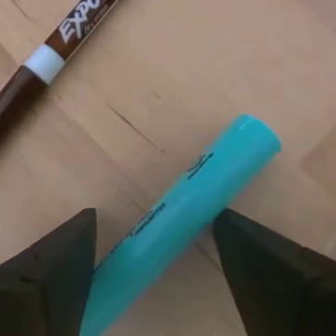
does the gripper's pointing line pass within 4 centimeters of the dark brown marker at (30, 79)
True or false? false
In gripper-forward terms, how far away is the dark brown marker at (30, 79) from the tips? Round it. 2 centimeters
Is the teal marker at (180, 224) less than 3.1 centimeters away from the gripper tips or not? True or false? true
